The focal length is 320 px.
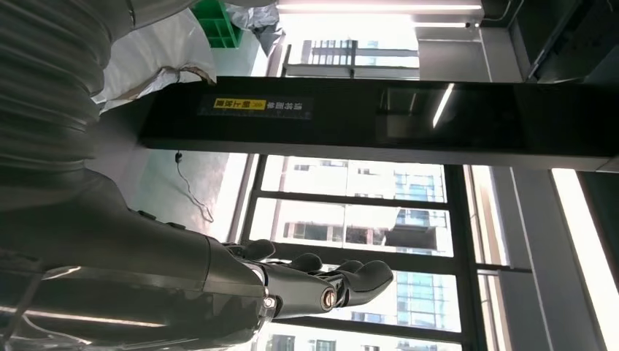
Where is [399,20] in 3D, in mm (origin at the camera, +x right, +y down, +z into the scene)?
(1242, -2170, 4283)

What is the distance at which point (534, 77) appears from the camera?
1.16 meters

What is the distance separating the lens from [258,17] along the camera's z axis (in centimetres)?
77.5

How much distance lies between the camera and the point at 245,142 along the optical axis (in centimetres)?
51.4

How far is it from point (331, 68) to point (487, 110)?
4501 mm

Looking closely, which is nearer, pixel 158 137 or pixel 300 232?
pixel 158 137

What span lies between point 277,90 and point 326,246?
292.7cm

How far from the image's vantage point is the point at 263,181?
12.529 feet

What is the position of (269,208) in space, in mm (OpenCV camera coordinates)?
(-447, 327, 3585)

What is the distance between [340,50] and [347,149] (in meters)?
4.82

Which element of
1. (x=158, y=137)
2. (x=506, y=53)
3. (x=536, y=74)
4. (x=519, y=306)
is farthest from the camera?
(x=506, y=53)

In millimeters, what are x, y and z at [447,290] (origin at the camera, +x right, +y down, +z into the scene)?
(1331, 1067, 2998)

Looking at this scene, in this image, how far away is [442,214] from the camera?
3.41 m

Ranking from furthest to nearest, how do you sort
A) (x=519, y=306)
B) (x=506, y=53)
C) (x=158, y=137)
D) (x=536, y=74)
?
(x=506, y=53)
(x=519, y=306)
(x=536, y=74)
(x=158, y=137)

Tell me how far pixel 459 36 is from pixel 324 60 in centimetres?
191.9

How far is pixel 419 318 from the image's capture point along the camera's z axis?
9.481ft

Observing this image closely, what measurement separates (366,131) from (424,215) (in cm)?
317.8

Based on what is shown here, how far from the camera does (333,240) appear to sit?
3.37m

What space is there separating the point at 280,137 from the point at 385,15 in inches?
174.02

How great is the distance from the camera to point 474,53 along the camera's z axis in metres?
4.19

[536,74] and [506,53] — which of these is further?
[506,53]

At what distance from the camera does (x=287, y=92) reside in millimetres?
555
